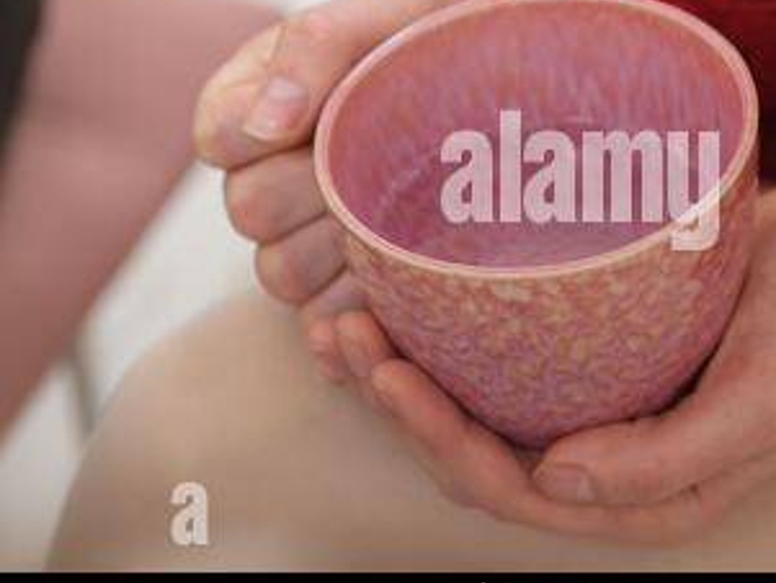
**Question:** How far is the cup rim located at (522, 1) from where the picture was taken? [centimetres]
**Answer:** 48.0 cm

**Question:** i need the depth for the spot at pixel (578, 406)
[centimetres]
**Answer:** 47.1 cm

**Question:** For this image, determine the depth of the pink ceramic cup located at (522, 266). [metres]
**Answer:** 0.462 m

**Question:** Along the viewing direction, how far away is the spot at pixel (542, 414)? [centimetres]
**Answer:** 47.4 cm

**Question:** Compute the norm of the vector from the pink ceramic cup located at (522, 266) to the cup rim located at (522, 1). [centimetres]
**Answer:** 6.1 cm

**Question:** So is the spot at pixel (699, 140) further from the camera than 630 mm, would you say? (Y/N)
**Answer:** N

